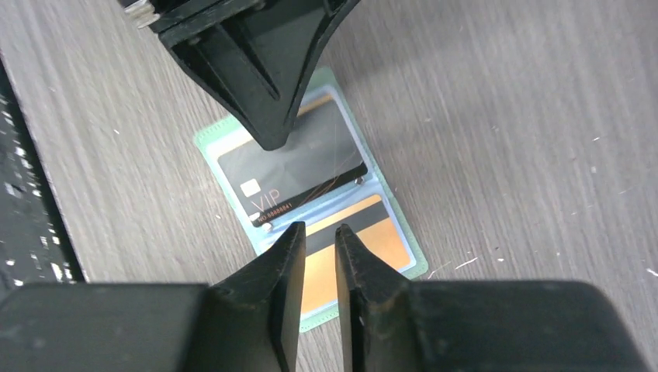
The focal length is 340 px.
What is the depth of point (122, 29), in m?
0.230
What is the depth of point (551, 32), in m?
0.229
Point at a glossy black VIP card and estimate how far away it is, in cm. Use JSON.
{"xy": [277, 178], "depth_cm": 22.0}
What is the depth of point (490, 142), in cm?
23.4
